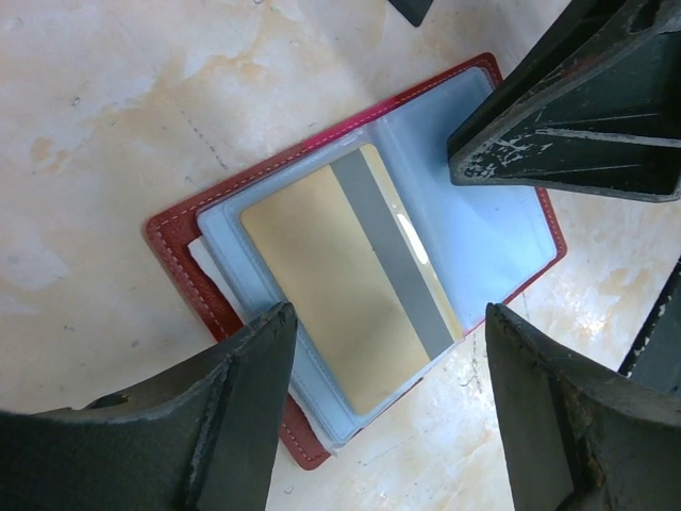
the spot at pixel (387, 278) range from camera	171 mm.
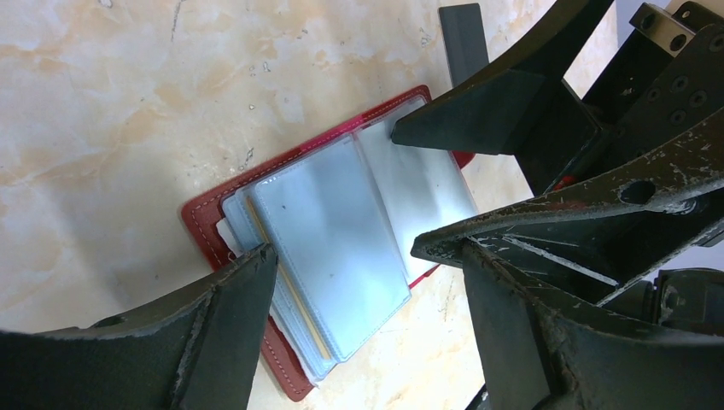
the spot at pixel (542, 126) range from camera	199 mm.
